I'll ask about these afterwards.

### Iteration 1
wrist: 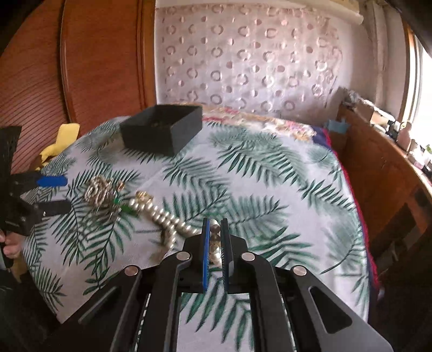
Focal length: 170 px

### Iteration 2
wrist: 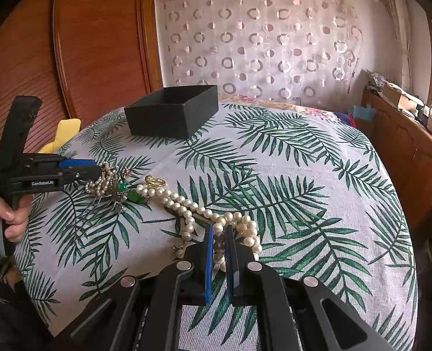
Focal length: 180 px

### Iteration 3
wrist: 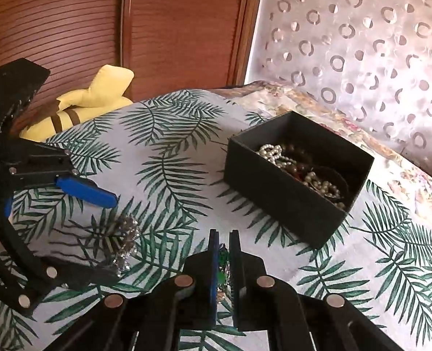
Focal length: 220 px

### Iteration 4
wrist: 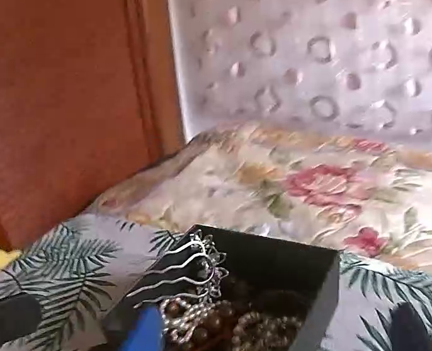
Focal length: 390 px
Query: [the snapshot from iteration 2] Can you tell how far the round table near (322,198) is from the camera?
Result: Approx. 16.0 centimetres.
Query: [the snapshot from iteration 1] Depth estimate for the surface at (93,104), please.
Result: Approx. 77.9 centimetres.
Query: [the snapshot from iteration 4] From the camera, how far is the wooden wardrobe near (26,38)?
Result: Approx. 92.5 centimetres.
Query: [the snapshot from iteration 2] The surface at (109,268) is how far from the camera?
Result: Approx. 11.9 centimetres.
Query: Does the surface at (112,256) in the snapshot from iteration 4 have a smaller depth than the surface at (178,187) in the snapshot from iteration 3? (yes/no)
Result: No.
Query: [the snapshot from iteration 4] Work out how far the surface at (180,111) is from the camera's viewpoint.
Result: Approx. 249.6 centimetres.
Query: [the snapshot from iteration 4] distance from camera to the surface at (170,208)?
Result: Approx. 101.0 centimetres.
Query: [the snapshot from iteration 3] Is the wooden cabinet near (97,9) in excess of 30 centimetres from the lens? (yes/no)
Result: Yes.
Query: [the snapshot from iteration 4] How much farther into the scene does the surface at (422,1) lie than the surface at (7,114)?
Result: Approx. 65.4 centimetres.
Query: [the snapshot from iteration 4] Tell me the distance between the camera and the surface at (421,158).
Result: Approx. 116.9 centimetres.
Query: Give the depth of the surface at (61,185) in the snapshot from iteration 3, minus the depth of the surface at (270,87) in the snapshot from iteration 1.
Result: -153.4 centimetres.
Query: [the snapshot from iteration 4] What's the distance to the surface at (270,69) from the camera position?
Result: Approx. 210.8 centimetres.
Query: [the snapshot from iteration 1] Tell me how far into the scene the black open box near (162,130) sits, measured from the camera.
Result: Approx. 24.9 centimetres.
